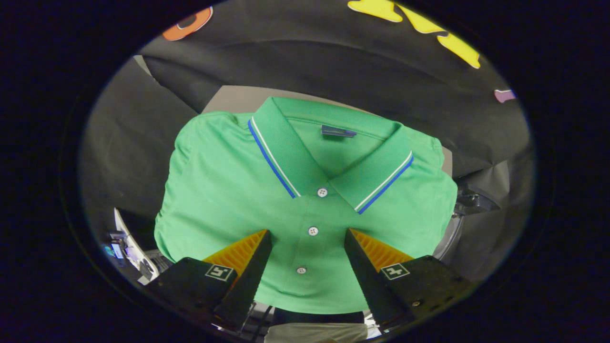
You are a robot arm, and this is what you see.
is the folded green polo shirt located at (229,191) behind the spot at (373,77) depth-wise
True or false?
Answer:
false
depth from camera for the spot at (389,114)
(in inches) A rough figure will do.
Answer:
23in or so.
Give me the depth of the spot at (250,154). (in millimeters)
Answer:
Maybe 131mm.
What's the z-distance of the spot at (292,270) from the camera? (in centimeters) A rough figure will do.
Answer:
About 11cm.
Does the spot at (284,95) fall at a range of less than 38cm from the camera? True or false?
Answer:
true
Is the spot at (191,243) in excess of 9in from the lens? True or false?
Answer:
false
